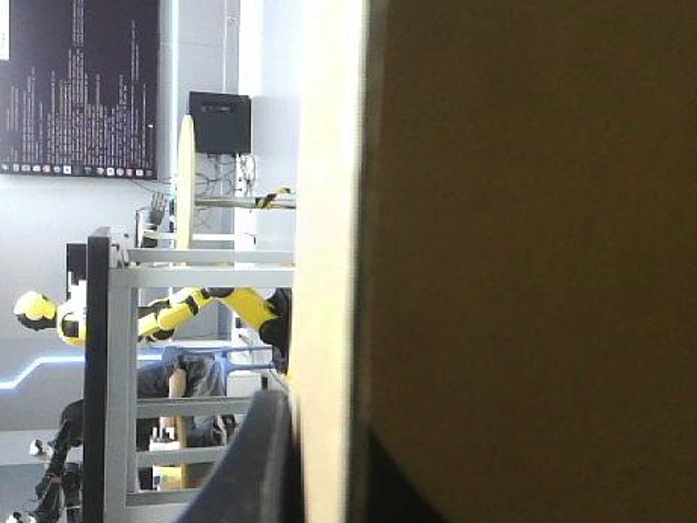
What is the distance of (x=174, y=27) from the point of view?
14.012ft

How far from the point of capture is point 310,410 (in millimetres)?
95

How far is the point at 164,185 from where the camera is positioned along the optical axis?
14.423 feet

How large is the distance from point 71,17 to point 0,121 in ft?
2.348

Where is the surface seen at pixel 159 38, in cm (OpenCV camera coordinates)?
(-109.1, -129.1, 424.6)

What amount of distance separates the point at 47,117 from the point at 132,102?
0.484 m

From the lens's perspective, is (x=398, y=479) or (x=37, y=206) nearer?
(x=398, y=479)

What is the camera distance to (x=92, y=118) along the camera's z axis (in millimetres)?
4231

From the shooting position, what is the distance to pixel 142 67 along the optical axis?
13.948 ft

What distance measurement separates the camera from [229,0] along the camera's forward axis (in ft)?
14.171

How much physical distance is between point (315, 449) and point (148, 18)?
14.801 feet

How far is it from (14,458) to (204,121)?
2.330 metres

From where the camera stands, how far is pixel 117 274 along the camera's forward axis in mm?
1312

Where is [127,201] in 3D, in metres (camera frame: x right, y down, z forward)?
(-1.317, -0.357, 4.380)

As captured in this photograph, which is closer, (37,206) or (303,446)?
(303,446)

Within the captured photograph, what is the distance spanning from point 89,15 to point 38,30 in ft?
0.974

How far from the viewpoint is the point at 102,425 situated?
133.6 centimetres

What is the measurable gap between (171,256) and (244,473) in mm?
1617

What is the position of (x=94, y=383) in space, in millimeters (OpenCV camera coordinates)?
(-456, 219, 1324)

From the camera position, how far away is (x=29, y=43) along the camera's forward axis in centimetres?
409.4
